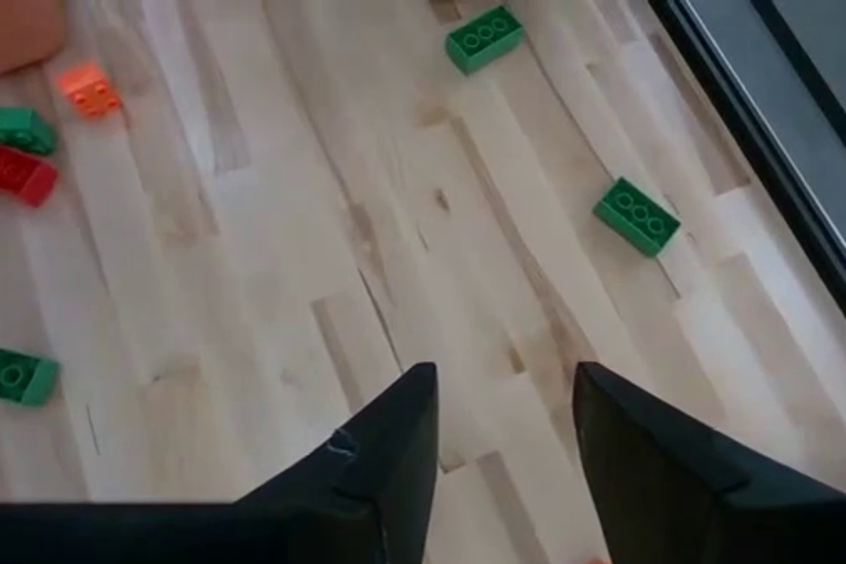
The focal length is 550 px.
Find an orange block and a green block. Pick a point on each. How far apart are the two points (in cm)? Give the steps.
Orange block: at (84, 84), depth ~ 41.1 cm
Green block: at (627, 210), depth ~ 44.5 cm
Offset in the image plane ~ 43.2 cm
Depth offset = 44.5 - 41.1 = 3.4 cm
Total distance = sqrt(offset in the image plane**2 + depth offset**2) = sqrt(43.2**2 + 3.4**2) = 43.3 cm
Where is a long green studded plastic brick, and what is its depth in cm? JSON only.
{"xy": [17, 126], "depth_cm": 39.7}
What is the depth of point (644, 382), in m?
0.423
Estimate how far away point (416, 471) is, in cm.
7.6
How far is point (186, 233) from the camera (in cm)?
41.8
